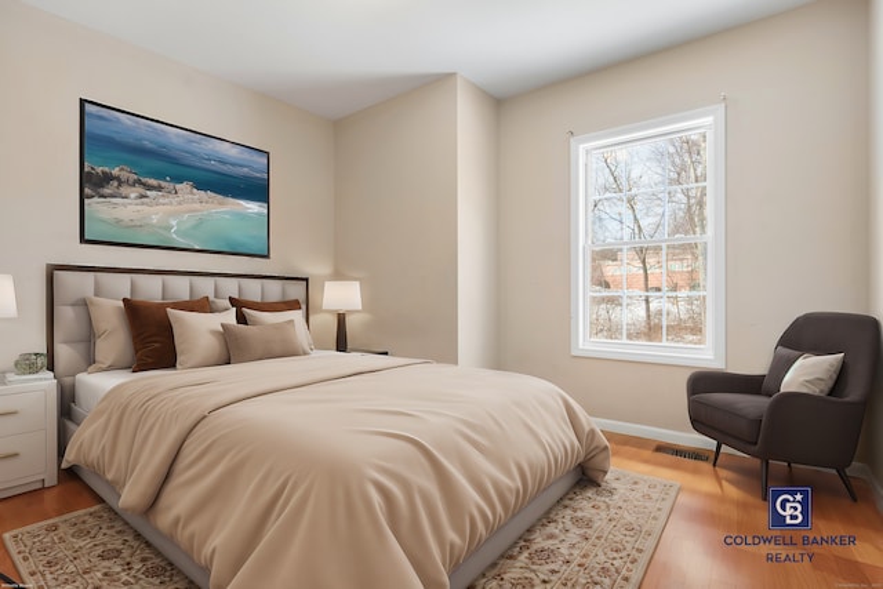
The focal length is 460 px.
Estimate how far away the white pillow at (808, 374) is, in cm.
239.3
